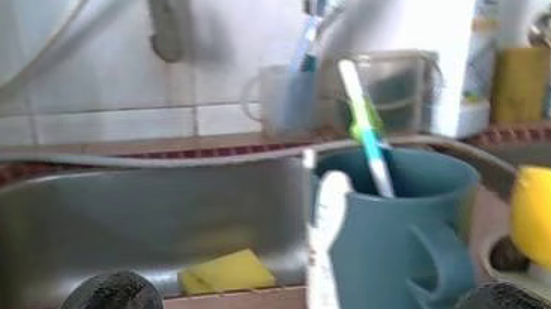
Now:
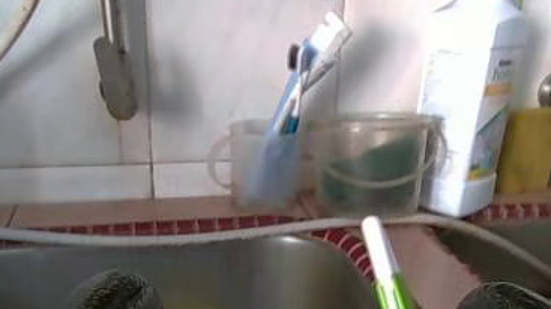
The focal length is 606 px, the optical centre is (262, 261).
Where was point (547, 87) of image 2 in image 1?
[535, 28]
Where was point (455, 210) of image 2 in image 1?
[453, 133]
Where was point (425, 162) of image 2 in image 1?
[424, 90]
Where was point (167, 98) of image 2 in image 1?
[206, 48]
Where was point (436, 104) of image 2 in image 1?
[432, 42]
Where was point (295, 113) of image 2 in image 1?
[312, 52]
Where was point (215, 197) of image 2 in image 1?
[249, 133]
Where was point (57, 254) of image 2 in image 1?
[121, 175]
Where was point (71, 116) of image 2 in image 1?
[128, 66]
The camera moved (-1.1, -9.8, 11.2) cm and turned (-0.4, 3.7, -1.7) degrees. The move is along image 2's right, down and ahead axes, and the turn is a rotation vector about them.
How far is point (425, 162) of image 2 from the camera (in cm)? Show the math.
In image 1: (424, 90)
Lens distortion: small
With the camera's turn undone = (424, 90) rotated by (0.4, -3.7, 1.7) degrees = (388, 92)
Parallax in y = 92 - 162 = -70 px
Pixels from centre = 92 - 261 = -169 px
Depth = (focal length * move down - pixels from centre * move ahead) / parallax = (606 * (-9.8) - (-169) * 11.2) / (-70) = (-5938.8 - (-1892.8)) / (-70) = -4046 / (-70) = 57.8 cm
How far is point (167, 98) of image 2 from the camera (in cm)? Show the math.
In image 1: (206, 48)
Lens distortion: small
With the camera's turn undone = (206, 48) rotated by (0.4, -3.7, 1.7) degrees = (173, 39)
Parallax in y = 39 - 98 = -59 px
Pixels from centre = 39 - 261 = -222 px
Depth = (focal length * move down - pixels from centre * move ahead) / parallax = (606 * (-9.8) - (-222) * 11.2) / (-59) = (-5938.8 - (-2486.4)) / (-59) = -3452.4 / (-59) = 58.5 cm
